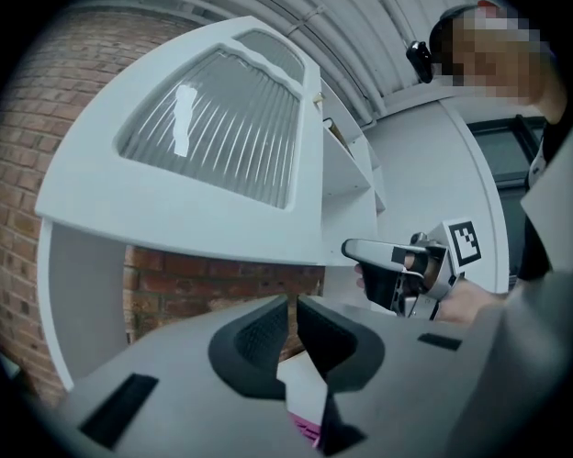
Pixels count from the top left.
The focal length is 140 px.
Input: Let me know whether the spot at pixel (346, 252) is farther from the camera than 40 centimetres. True or false?
Output: False.
Input: Let me know whether the spot at pixel (303, 115) is farther from the camera than 10 centimetres. True or false?
Output: True.
Input: Let me know whether the spot at pixel (360, 114) is farther from the camera than 40 centimetres. True or false?
Output: True.
Input: Let me know whether the spot at pixel (412, 195) is farther from the camera than 200 centimetres. True or false?
Output: False.
Input: Let me know whether the spot at pixel (218, 263) is farther from the camera than 60 centimetres. True or false?
Output: False.
Input: Let me know whether the spot at pixel (322, 238) is farther from the camera than 31 centimetres. True or false?
Output: True.
Input: distance camera the spot at pixel (274, 351)
Output: 8.0 centimetres.
